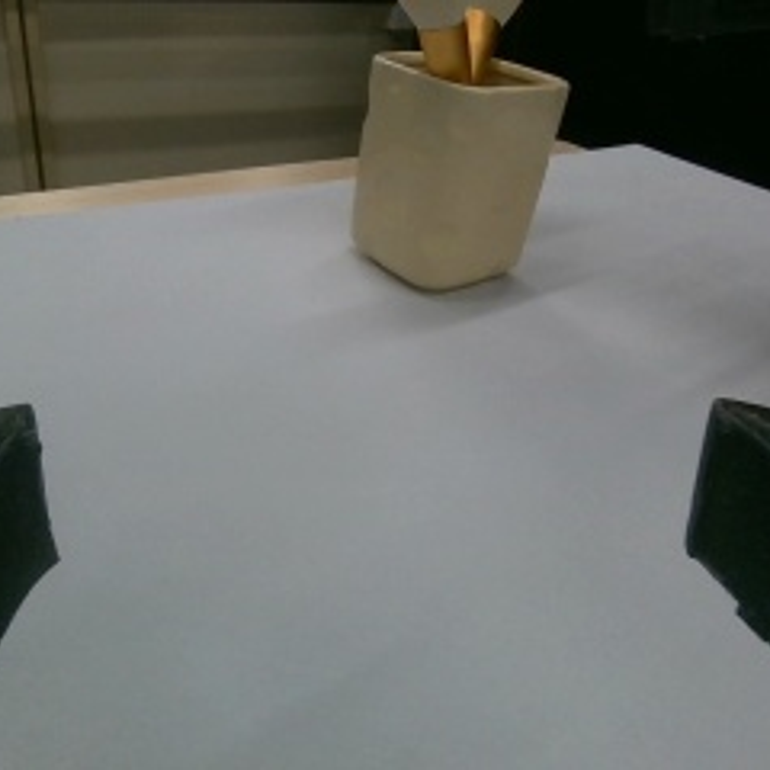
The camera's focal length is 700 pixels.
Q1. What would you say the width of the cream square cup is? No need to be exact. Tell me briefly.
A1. About 94 millimetres across.

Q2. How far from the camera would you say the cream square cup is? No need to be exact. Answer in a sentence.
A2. I'd say 328 millimetres.

